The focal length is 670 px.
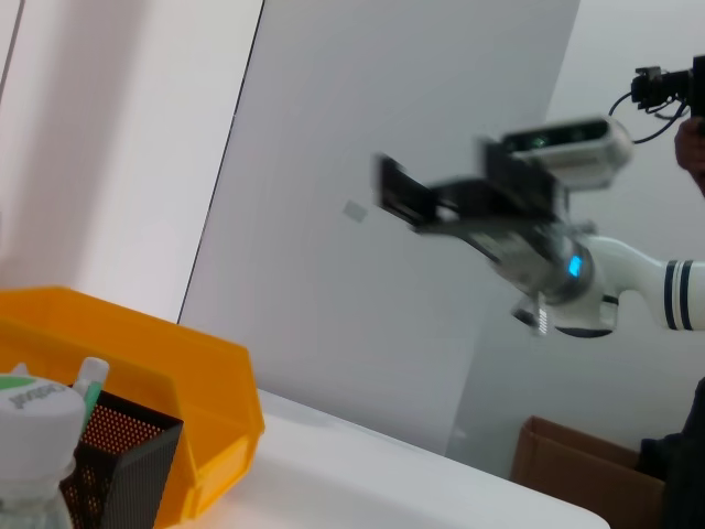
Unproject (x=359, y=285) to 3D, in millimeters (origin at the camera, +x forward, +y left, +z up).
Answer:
(888, -19, -24)

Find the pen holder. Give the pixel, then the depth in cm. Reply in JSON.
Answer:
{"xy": [109, 464], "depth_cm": 32.3}

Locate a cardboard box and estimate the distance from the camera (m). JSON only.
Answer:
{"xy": [572, 464], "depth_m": 2.367}

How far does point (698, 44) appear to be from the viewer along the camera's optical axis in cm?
235.5

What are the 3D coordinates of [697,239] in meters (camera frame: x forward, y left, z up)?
(2.507, -1.303, 0.103)

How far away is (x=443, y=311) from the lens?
86.8cm

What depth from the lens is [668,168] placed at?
8.216 feet

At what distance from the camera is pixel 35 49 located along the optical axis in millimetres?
554

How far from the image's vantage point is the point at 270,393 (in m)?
0.873

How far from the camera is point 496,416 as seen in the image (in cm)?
267.7

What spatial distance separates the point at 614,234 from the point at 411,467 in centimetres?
206.9

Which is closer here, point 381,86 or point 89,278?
point 89,278

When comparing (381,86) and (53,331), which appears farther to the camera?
(381,86)

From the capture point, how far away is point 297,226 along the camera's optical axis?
903 mm

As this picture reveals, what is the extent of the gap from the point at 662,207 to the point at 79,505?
8.437 feet

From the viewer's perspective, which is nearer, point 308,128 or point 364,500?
point 364,500

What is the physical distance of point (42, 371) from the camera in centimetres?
44.8

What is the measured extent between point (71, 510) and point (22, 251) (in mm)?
345

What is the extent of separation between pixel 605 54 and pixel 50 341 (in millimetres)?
2400
